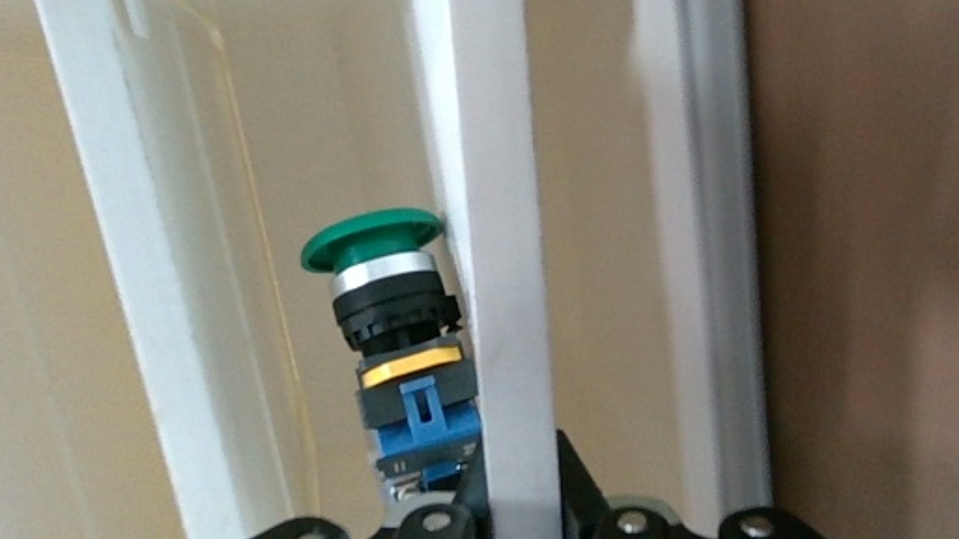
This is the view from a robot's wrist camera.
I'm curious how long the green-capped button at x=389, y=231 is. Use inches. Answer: roughly 1.3 inches
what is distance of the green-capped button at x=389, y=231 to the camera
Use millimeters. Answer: roughly 159 millimeters
